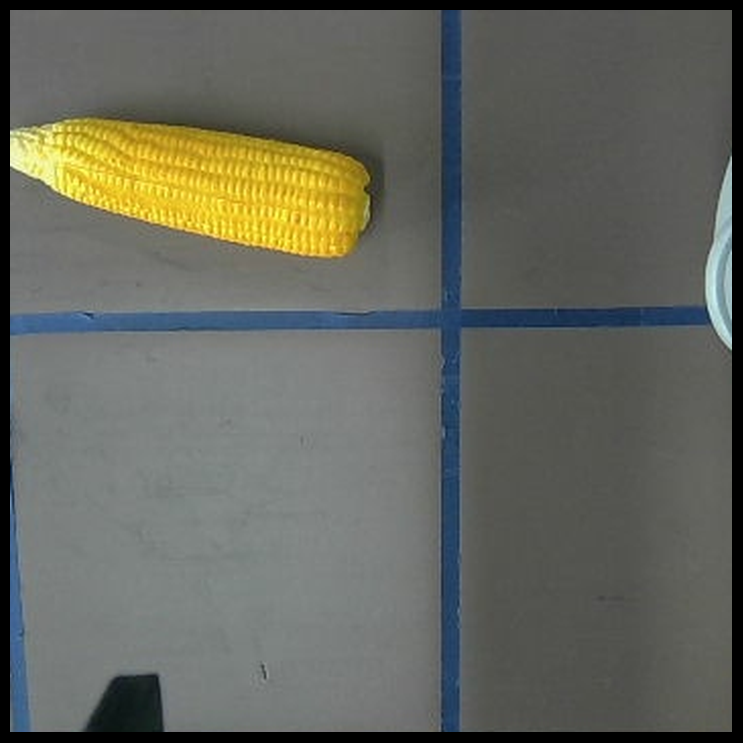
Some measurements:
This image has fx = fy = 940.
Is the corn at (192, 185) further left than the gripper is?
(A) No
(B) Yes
B
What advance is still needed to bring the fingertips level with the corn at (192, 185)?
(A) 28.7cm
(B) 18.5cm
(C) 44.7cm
A
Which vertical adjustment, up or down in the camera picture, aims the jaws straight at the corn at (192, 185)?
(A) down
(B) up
B
